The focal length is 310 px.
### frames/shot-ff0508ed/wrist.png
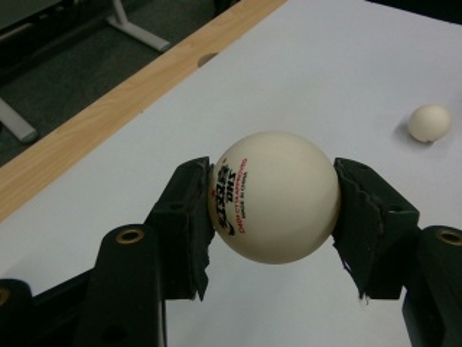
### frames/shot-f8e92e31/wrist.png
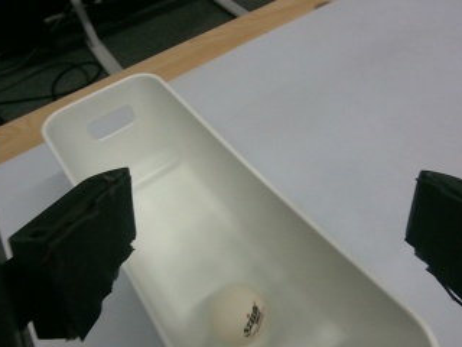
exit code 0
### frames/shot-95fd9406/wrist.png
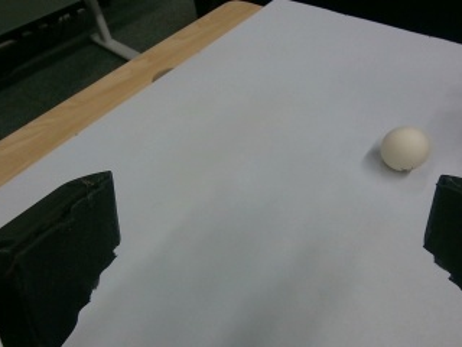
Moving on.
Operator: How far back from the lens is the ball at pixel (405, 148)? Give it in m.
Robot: The distance from the camera to the ball at pixel (405, 148) is 0.26 m.
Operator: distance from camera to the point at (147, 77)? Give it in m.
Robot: In camera coordinates, the point at (147, 77) has a depth of 0.45 m.
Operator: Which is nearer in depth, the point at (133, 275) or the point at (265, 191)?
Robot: Of the point at (265, 191) and the point at (133, 275), the one nearer the lens is the point at (133, 275).
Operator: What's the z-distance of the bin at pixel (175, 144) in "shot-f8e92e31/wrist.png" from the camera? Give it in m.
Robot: The bin at pixel (175, 144) in "shot-f8e92e31/wrist.png" is at a depth of 0.32 m.
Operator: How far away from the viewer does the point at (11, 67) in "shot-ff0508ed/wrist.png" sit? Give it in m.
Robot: The range from the camera to the point at (11, 67) in "shot-ff0508ed/wrist.png" is 1.67 m.
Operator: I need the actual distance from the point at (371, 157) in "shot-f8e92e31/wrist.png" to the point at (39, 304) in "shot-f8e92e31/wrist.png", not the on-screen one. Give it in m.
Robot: The real-world distance between the point at (371, 157) in "shot-f8e92e31/wrist.png" and the point at (39, 304) in "shot-f8e92e31/wrist.png" is approximately 0.31 m.
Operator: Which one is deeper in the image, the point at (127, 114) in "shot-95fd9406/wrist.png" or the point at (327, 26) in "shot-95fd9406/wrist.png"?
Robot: Depth comparison of the point at (327, 26) in "shot-95fd9406/wrist.png" and the point at (127, 114) in "shot-95fd9406/wrist.png": the farther is the point at (327, 26) in "shot-95fd9406/wrist.png".
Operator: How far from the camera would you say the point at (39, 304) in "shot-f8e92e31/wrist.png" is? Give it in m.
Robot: From the look of it, the point at (39, 304) in "shot-f8e92e31/wrist.png" is 0.06 m from the camera.
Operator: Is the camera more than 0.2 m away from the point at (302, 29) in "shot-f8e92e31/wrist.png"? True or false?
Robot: true
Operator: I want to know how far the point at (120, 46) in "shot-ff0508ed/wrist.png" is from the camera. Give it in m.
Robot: The distance from the camera to the point at (120, 46) in "shot-ff0508ed/wrist.png" comes out to 1.69 m.
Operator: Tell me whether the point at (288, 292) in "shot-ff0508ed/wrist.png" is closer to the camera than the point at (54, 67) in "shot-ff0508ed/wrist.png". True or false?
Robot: true
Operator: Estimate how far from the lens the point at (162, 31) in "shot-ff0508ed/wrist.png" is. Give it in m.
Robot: The camera sees the point at (162, 31) in "shot-ff0508ed/wrist.png" at a depth of 1.74 m.
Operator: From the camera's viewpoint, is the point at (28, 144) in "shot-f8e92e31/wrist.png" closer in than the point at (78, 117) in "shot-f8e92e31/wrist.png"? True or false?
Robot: false
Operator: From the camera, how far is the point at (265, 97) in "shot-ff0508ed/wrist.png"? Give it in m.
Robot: The range from the camera to the point at (265, 97) in "shot-ff0508ed/wrist.png" is 0.40 m.
